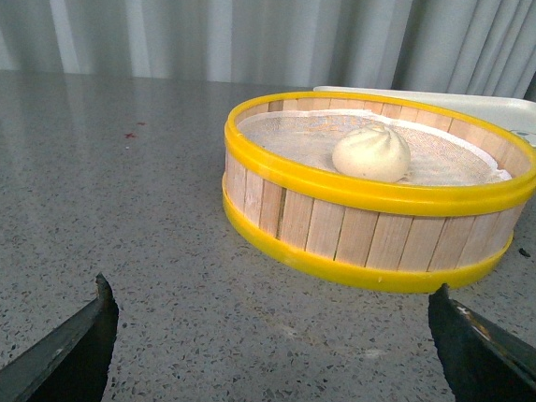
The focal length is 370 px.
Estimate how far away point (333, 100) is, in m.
0.373
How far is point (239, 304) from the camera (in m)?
0.207
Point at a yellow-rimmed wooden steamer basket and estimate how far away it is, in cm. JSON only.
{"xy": [349, 231], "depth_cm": 20.8}
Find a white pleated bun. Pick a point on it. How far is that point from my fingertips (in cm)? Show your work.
Where the fingertips would meet: at (268, 305), depth ≈ 10.2 cm
White pleated bun: at (371, 153), depth ≈ 27.1 cm
Ahead = object depth - fingertip depth = 27.1 - 10.2 = 16.9 cm
Right of the fingertips ≈ 9.0 cm
Down from the fingertips ≈ -7.5 cm
Distance = √(ahead² + right² + down²) = √(16.9² + 9.0² + (-7.5)²) = 20.6 cm
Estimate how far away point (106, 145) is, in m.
0.405
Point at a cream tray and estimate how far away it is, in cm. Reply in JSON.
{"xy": [508, 107], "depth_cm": 64.0}
